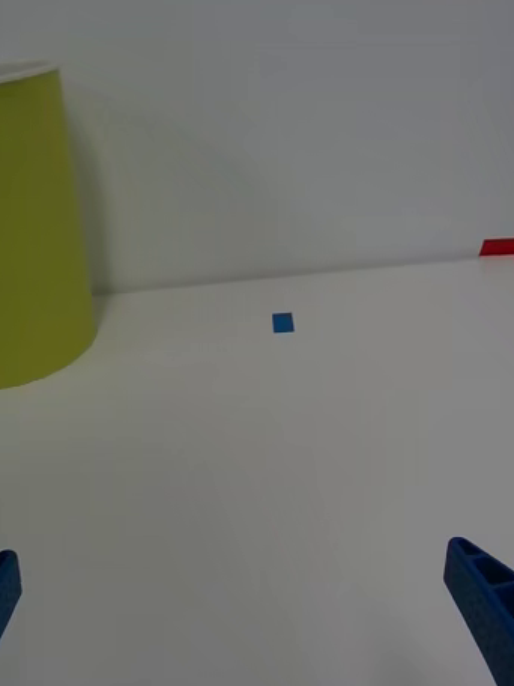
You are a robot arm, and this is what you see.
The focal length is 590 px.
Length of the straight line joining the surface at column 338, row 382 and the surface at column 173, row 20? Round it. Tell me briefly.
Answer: 0.35 metres
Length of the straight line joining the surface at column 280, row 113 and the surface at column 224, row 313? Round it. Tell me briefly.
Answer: 0.19 metres
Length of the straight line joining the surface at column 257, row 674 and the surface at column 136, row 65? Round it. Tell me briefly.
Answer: 0.51 metres
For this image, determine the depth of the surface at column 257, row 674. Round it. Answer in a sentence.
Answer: That's 0.27 metres.
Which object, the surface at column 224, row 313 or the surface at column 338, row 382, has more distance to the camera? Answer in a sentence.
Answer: The surface at column 224, row 313, it's more distant.
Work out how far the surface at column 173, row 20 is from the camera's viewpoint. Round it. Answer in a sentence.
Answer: It's 0.53 metres away.
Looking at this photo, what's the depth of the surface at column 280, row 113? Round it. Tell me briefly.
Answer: About 0.57 metres from the camera.
